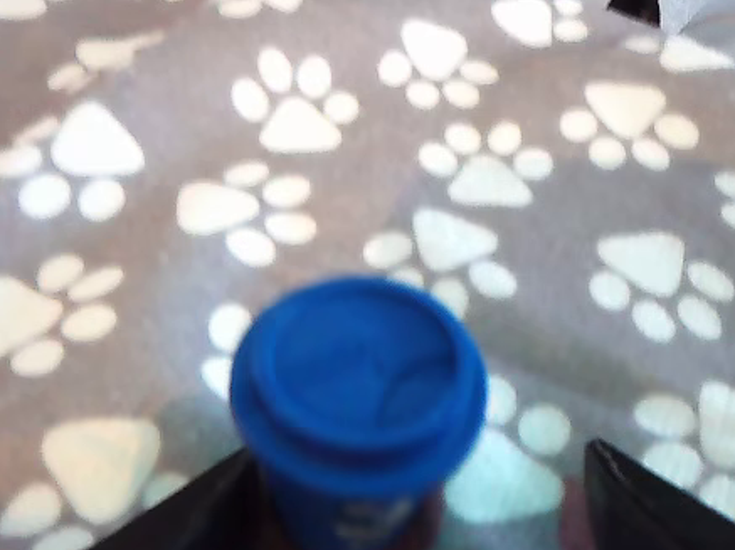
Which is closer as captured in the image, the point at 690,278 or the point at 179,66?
the point at 690,278

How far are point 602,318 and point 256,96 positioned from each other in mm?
102

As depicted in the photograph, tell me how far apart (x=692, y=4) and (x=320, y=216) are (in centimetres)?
151.9

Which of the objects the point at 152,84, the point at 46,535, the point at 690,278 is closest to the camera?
the point at 46,535

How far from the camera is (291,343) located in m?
0.102

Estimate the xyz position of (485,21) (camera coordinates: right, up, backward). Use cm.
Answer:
(3.5, 7.5, -22.6)

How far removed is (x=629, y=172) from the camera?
0.626 ft

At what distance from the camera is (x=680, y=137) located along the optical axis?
0.652 ft

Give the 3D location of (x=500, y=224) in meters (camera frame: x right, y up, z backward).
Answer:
(0.031, 0.012, -0.178)

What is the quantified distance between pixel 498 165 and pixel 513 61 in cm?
4.3

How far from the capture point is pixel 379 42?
214mm

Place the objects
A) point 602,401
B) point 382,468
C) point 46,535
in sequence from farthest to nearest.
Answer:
point 602,401 > point 46,535 > point 382,468

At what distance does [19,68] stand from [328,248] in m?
0.102

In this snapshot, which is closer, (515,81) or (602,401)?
(602,401)

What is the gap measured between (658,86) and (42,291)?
0.164m

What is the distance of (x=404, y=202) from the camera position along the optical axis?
18.1 centimetres

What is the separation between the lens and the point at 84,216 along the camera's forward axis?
170 millimetres

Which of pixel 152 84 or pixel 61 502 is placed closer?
pixel 61 502

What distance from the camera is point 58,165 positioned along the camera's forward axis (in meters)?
0.173

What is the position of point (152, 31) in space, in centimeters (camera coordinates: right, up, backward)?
(-6.0, 6.8, -21.8)

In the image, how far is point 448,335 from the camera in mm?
105

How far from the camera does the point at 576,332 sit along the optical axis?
158 mm

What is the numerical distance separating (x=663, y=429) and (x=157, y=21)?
172mm
